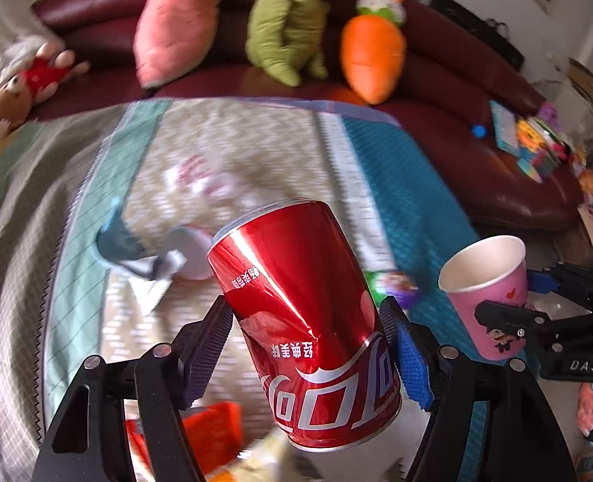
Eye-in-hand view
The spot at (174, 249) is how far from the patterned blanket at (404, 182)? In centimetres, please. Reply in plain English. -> The 3D distance between the patterned blanket at (404, 182) and the spot at (174, 249) comes to 36.1 cm.
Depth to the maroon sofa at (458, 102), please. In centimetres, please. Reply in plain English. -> The depth of the maroon sofa at (458, 102) is 90.5 cm.
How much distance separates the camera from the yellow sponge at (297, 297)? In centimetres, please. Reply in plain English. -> I don't see the yellow sponge anywhere in the frame.
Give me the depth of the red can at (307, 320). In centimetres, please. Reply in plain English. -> The estimated depth of the red can at (307, 320) from the camera is 7.9 cm.
